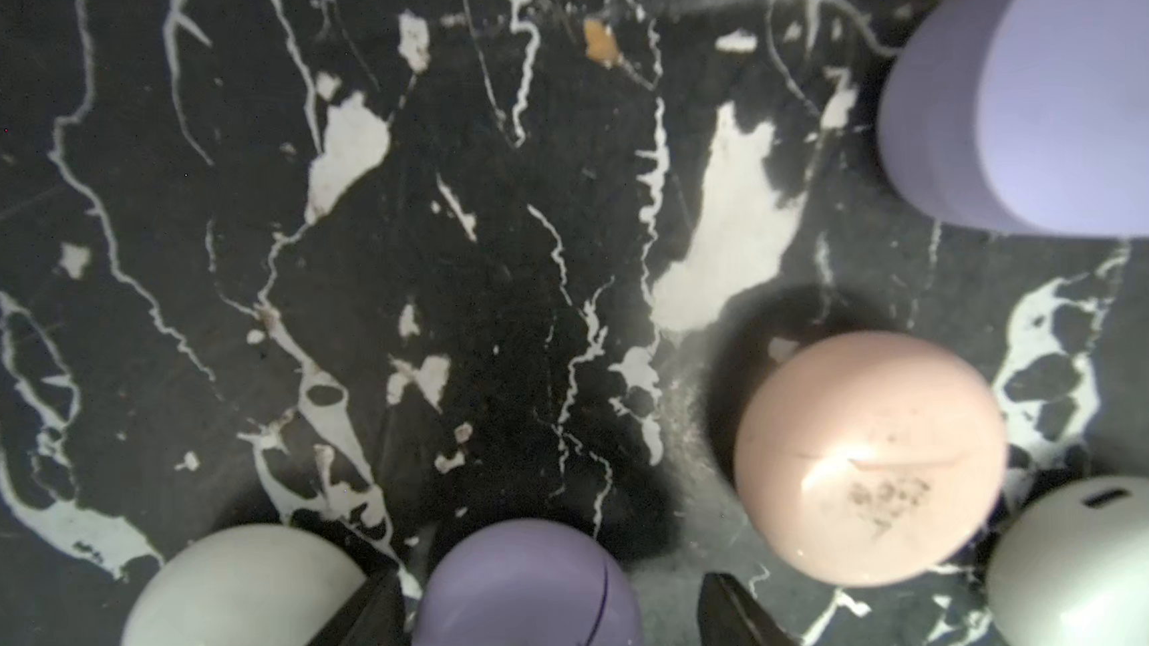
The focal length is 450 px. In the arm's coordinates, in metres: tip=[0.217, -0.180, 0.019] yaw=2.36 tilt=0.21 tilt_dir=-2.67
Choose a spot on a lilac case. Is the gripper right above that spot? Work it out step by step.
Lilac case: at (528, 636)
Where the gripper would land: (556, 599)
Gap right in the picture ≈ -0.006 m
Gap up in the picture ≈ -0.001 m
Picture right, in the arm's axes = (cos(yaw), sin(yaw)) = (cos(2.36), sin(2.36)) = (-0.710, 0.704)
Picture up, in the arm's axes = (-sin(yaw), cos(yaw)) = (-0.704, -0.710)
Move = gap right · picture right + gap up · picture up = -0.006 · (-0.710, 0.704) + (-0.001) · (-0.704, -0.710) = (0.005, -0.004) m
Target = tip + move = (0.217, -0.180) + (0.005, -0.004) = (0.222, -0.184) m
Length of the move = √(0.005² + (-0.004)²) = 0.006 m
Lined up (within 0.02 m)? 0.006 < 0.02, so yes
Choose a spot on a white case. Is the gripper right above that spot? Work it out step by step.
White case: at (234, 626)
Where the gripper would land: (556, 599)
Gap right in the picture ≈ -0.062 m
Gap up in the picture ≈ 0.003 m
Picture right, in the arm's axes = (cos(yaw), sin(yaw)) = (cos(2.36), sin(2.36)) = (-0.710, 0.704)
Picture up, in the arm's axes = (-sin(yaw), cos(yaw)) = (-0.704, -0.710)
Move = gap right · picture right + gap up · picture up = -0.062 · (-0.710, 0.704) + 0.003 · (-0.704, -0.710) = (0.042, -0.046) m
Target = tip + move = (0.217, -0.180) + (0.042, -0.046) = (0.259, -0.226) m
Length of the move = √(0.042² + (-0.046)²) = 0.062 m
Lined up (within 0.02 m)? 0.062 ≥ 0.02, so no
